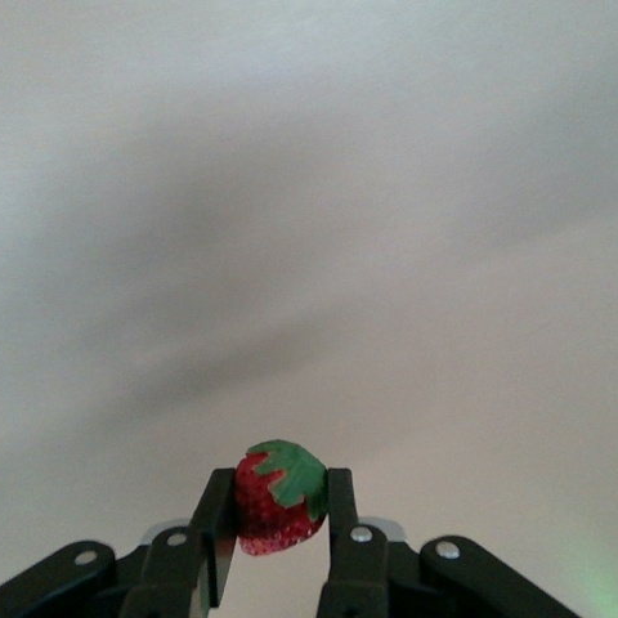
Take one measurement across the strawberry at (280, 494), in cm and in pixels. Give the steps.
Actual size ≈ 3.1 cm
Endpoints: (280, 440), (280, 549)
Size in pixels = 549 - 440 = 109 px
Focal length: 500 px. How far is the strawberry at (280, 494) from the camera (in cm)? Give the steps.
Depth = focal length · actual size / size in pixels = 500 · 3.1 / 109 = 14.2 cm
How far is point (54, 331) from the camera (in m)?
0.301
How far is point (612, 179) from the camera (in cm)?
28.3
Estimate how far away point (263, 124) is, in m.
0.257
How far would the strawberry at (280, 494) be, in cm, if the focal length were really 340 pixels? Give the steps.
Depth = focal length · actual size / size in pixels = 340 · 3.1 / 109 = 9.7 cm
